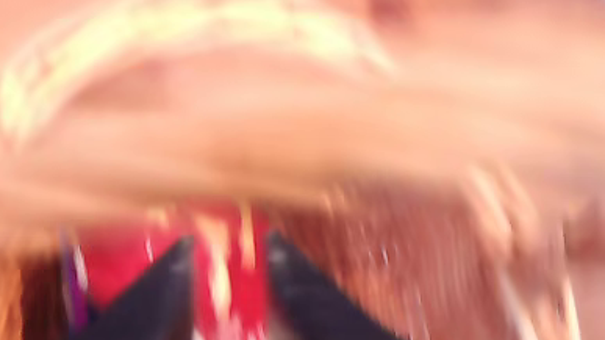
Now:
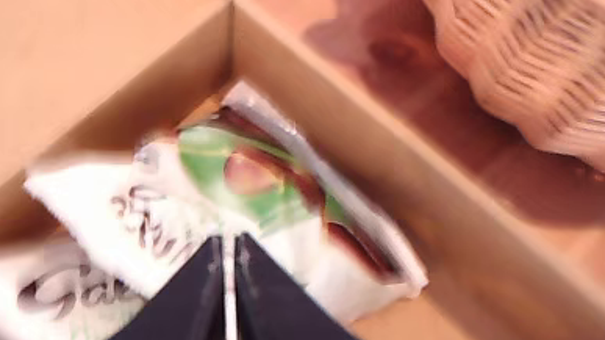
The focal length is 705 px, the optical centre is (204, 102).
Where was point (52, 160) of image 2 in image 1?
out of view
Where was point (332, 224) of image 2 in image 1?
out of view
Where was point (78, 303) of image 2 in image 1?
out of view
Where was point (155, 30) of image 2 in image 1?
out of view
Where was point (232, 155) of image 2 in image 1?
out of view
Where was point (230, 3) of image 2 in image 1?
out of view
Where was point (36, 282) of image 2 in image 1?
out of view
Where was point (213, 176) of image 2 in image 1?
out of view
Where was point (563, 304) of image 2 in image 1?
out of view
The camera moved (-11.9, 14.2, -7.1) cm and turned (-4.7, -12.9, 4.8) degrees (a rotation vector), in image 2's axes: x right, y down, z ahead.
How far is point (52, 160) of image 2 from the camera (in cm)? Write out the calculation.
Same point in image 1: out of view, so can't triangulate
Depth ≈ 26.7 cm
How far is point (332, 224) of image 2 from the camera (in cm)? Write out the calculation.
Same point in image 1: out of view, so can't triangulate
Depth ≈ 26.7 cm
